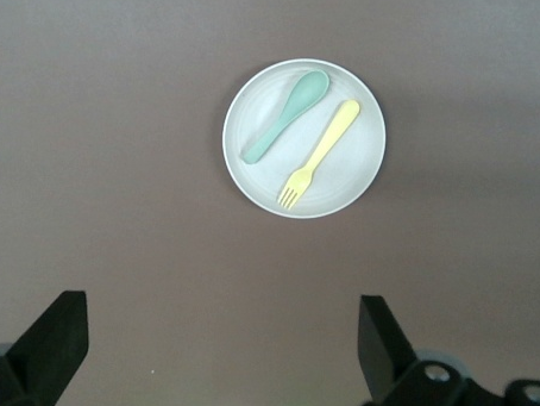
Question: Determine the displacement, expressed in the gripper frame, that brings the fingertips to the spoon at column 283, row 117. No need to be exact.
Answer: Head 47 mm to the right, 63 mm up and 412 mm forward.

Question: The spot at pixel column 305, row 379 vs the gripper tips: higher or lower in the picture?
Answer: The spot at pixel column 305, row 379 is lower in the picture.

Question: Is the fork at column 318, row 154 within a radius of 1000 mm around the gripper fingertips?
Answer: yes

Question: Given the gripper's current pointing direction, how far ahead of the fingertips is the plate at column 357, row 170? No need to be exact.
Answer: Estimated 424 mm.

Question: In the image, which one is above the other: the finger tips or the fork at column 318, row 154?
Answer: The fork at column 318, row 154 appears above the finger tips in the image.

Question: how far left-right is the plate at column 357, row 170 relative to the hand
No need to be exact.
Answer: 142 mm to the right, more or less.

